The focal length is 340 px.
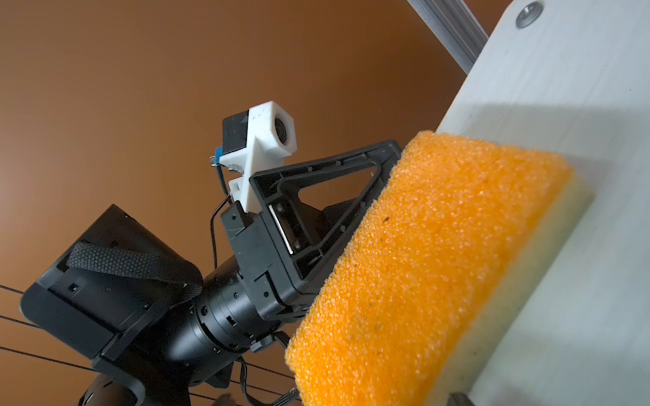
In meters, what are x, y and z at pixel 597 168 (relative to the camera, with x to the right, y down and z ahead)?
(0.088, -0.010, 0.105)

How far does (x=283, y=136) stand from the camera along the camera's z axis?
0.811ft

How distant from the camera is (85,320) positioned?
19.0 cm

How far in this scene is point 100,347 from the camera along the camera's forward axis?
19.6 centimetres

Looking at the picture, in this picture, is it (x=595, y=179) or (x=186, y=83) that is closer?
(x=595, y=179)

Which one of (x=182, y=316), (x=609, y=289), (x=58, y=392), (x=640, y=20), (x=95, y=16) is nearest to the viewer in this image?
(x=609, y=289)

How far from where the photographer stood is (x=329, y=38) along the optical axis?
492 mm

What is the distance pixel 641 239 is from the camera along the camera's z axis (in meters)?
0.087

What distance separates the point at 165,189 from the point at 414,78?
16.15 inches

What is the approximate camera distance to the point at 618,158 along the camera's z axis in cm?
10.1

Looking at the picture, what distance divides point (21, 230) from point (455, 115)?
1.601ft

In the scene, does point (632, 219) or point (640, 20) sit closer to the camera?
point (632, 219)

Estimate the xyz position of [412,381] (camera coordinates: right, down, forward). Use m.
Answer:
(0.026, 0.049, 0.095)

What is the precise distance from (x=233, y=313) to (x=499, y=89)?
0.598 ft

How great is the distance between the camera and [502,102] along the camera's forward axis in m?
0.151

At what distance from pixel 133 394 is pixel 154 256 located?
0.262 feet

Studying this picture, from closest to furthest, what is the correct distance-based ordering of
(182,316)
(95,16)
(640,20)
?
(640,20), (182,316), (95,16)

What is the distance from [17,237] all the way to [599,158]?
21.35 inches

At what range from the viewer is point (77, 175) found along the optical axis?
41.7 cm

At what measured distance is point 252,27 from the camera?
0.452 m

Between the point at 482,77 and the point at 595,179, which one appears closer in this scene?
the point at 595,179

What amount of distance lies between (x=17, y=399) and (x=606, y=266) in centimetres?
64.0

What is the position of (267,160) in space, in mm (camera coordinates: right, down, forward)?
(-40, -28, 239)
